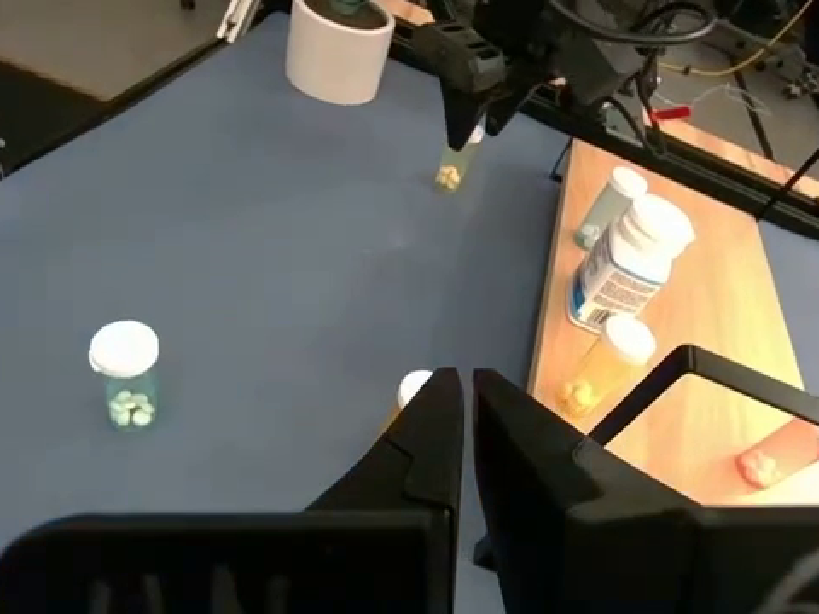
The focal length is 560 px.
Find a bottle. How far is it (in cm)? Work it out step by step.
Location: (623, 272)
Edge pixels: (585, 326), (672, 204)
Span in pixels = √((672 − 585)² + (326 − 204)²) = 150 px
Physical span ≈ 8.9 cm
Depth = focal length × physical span / span in pixels = 560 × 8.9 / 150 = 33.2 cm
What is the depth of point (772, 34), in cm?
360.6
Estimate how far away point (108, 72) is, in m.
1.783
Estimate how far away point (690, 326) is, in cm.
39.5
